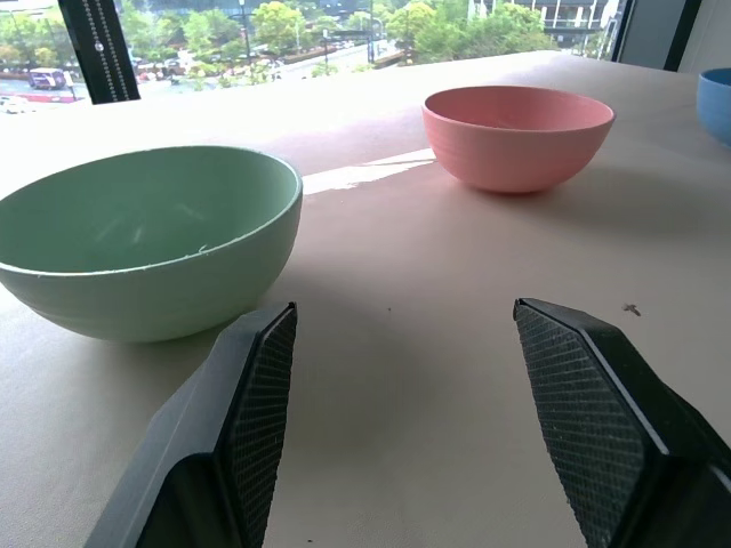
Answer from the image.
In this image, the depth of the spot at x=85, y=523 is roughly 13.8 cm.
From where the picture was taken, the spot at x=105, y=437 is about 16.6 cm away.
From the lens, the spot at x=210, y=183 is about 25.6 cm away.
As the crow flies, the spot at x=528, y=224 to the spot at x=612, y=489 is 25.9 cm.
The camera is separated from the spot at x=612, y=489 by 6.6 cm.
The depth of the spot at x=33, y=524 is 13.8 cm.
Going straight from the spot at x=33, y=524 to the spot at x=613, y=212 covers 35.2 cm.
